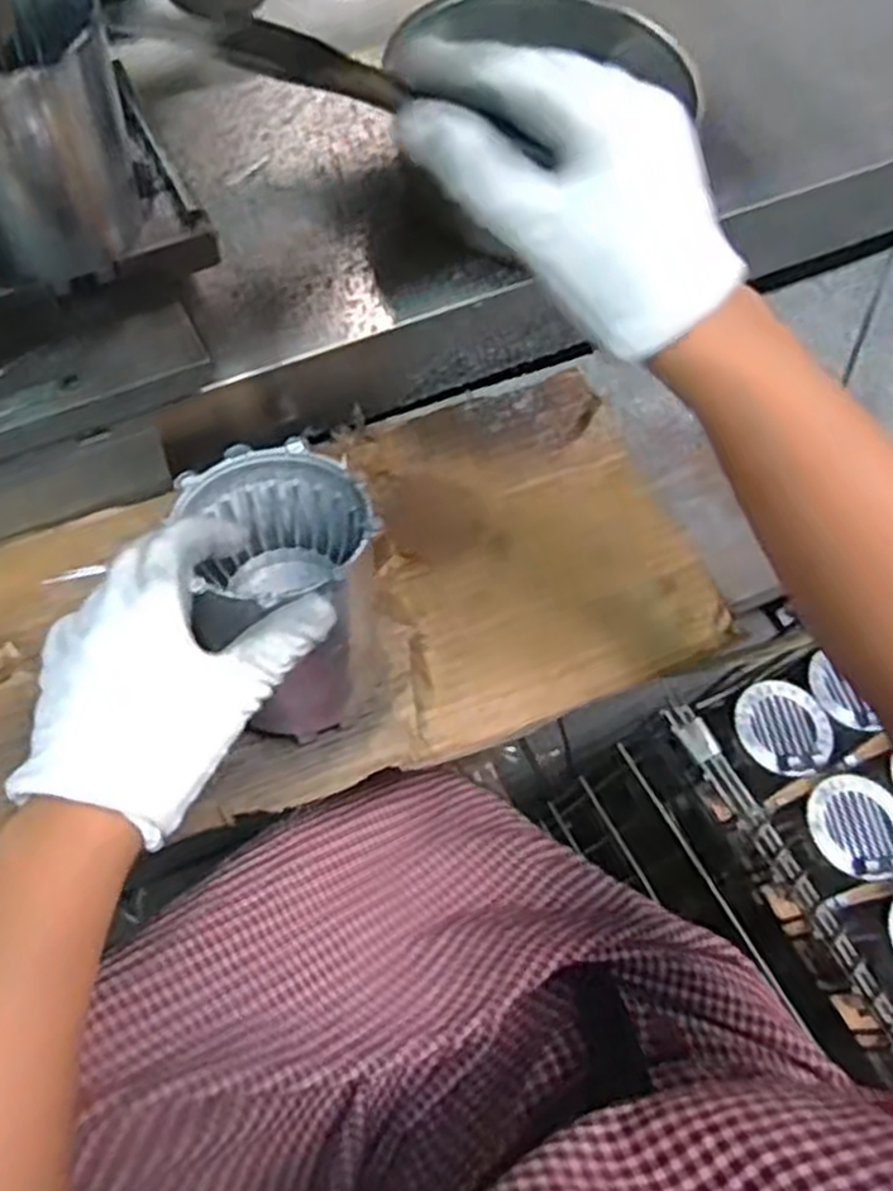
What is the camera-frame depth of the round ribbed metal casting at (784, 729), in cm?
80.0
